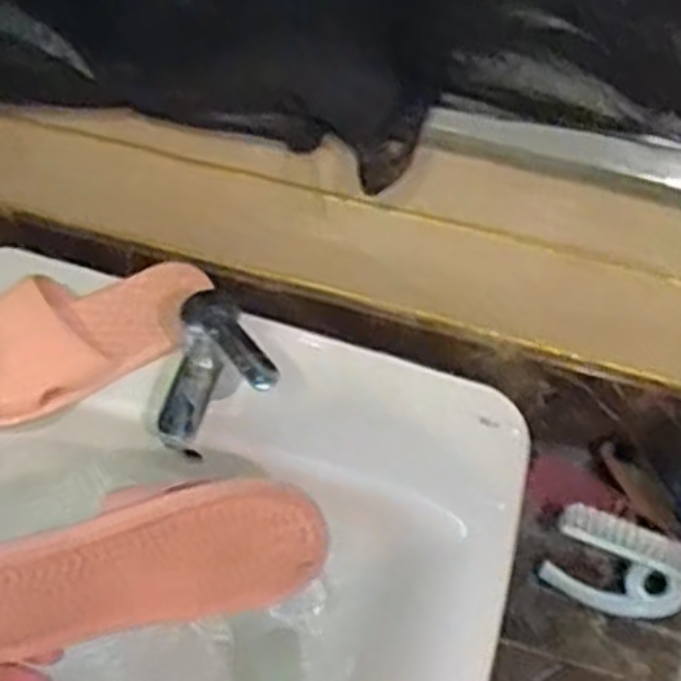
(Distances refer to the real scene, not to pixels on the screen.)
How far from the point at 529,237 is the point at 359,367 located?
0.579 feet

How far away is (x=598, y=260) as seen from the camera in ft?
2.60

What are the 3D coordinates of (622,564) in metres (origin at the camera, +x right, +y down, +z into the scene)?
(0.247, 0.200, 0.850)

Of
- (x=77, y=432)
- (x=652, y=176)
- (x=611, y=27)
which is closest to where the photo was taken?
(x=611, y=27)

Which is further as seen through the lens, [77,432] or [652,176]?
[77,432]

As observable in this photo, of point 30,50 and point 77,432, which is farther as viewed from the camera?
point 77,432

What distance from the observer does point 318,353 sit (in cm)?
83.6

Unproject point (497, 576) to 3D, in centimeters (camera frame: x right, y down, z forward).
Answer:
(11.8, 18.1, 72.2)

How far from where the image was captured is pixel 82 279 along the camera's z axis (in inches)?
32.80

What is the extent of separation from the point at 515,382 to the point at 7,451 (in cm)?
46.5

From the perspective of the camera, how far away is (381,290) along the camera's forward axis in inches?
34.28

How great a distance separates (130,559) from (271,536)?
0.323ft

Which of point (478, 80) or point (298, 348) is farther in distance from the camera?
point (298, 348)

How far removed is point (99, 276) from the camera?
0.84 m

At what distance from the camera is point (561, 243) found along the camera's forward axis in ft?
2.58

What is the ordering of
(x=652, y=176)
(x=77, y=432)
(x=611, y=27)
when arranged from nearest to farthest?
1. (x=611, y=27)
2. (x=652, y=176)
3. (x=77, y=432)

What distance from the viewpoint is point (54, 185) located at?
85.3 centimetres

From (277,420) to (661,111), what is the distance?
369 millimetres

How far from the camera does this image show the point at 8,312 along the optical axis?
2.498 feet

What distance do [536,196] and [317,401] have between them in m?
0.24

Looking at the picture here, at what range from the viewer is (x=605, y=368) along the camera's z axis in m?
0.87

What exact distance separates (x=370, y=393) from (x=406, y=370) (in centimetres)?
3.8

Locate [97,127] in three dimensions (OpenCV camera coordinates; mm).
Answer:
(-199, -173, 769)
